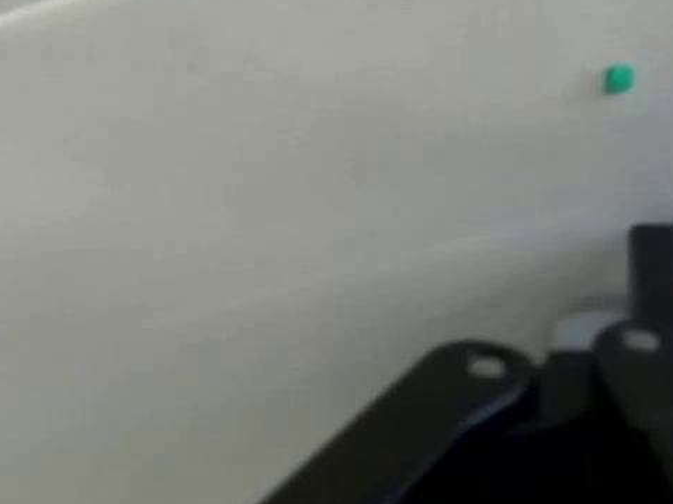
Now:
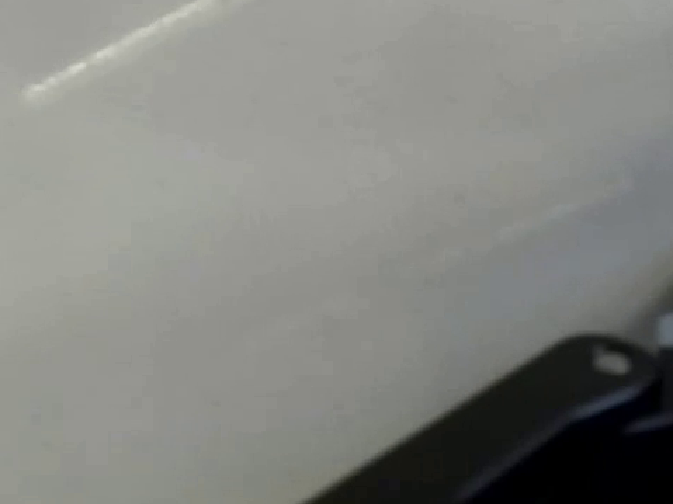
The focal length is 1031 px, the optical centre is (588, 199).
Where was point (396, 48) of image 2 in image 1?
[397, 186]
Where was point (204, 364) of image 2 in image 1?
[152, 440]
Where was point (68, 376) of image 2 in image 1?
[12, 435]
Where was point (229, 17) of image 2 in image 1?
[246, 136]
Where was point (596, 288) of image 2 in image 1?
hidden
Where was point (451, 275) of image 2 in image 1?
hidden
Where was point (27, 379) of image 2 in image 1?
out of view
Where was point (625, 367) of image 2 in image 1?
on the gripper
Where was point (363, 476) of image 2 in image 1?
on the gripper
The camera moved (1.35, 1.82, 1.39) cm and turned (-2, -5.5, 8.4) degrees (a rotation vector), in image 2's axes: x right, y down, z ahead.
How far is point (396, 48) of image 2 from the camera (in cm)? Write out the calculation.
Same point in image 1: (397, 186)
Lens distortion: small
Without the rotation = (397, 186) rotated by (2, 5.5, -8.4) degrees = (495, 171)
Shift in y = 171 − 48 = 123 px
Pixels from centre = 171 − 199 = -28 px
Depth = (focal length × move down − pixels from centre × move ahead) / shift = (1031 × 1.82 − (-28) × 1.39) / 123 = (1876.42 − (-38.92)) / 123 = 1915.34 / 123 = 15.6 cm
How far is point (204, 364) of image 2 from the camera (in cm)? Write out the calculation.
Same point in image 1: (152, 440)
Lens distortion: small
Without the rotation = (152, 440) rotated by (2, 5.5, -8.4) degrees = (302, 447)
Shift in x = 302 − 204 = 98 px
Pixels from centre = 302 − 588 = -286 px
Depth = (focal length × move right − pixels from centre × move ahead) / shift = (1031 × 1.35 − (-286) × 1.39) / 98 = (1391.85 − (-397.54)) / 98 = 1789.39 / 98 = 18.3 cm
